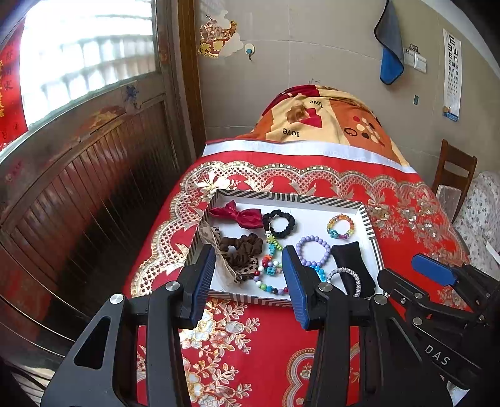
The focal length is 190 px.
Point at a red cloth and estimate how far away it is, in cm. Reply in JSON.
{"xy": [261, 363], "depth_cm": 19.6}
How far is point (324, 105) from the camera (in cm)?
63.6
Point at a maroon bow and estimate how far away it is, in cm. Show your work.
Pixel: (249, 218)
Opposite edges: (219, 207), (262, 222)
Apparent size = √((262 − 219)² + (222 − 207)²) = 46 px
Actual size ≈ 9.1 cm
Distance from the camera = focal length × actual size ÷ apparent size = 190 × 9.1 ÷ 46 = 37.6 cm
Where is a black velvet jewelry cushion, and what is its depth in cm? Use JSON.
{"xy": [346, 255], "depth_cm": 29.2}
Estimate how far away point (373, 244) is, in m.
0.304
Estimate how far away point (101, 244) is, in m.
0.350
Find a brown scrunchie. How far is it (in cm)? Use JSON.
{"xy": [249, 246], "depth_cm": 32.0}
